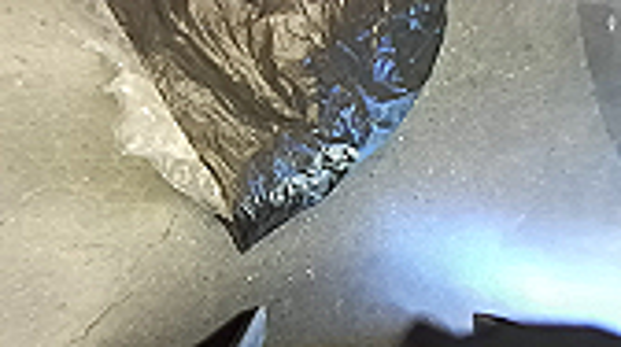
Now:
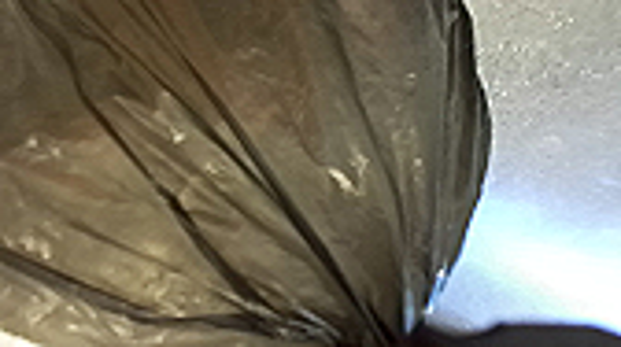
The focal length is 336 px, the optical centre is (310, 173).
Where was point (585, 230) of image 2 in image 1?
[531, 219]
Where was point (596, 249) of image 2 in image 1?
[545, 237]
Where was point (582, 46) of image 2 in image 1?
[492, 50]
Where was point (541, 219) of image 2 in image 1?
[485, 210]
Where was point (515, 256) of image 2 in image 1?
[466, 248]
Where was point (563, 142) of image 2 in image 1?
[492, 136]
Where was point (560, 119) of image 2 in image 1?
[485, 115]
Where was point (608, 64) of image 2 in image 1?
[519, 65]
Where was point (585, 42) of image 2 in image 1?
[495, 46]
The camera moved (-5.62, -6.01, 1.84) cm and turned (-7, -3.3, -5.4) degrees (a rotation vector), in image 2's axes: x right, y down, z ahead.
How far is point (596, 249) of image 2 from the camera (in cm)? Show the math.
Same point in image 1: (545, 237)
Lens distortion: small
Corrected for the turn = (545, 237) rotated by (7, 3.3, 5.4) degrees = (564, 220)
Parallax in x = 564 - 596 = -32 px
Pixels from centre = 564 - 310 = 254 px
Depth = (focal length * move right - pixels from centre * move ahead) / parallax = (336 * (-5.62) - 254 * 1.84) / (-32) = (-1888.32 - 467.36) / (-32) = -2355.68 / (-32) = 73.6 cm
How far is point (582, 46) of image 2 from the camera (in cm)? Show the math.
Same point in image 1: (492, 50)
Lens distortion: small
Corrected for the turn = (492, 50) rotated by (7, 3.3, 5.4) degrees = (542, 16)
Parallax in x = 542 - 582 = -40 px
Pixels from centre = 542 - 310 = 232 px
Depth = (focal length * move right - pixels from centre * move ahead) / parallax = (336 * (-5.62) - 232 * 1.84) / (-40) = (-1888.32 - 426.88) / (-40) = -2315.2 / (-40) = 57.9 cm
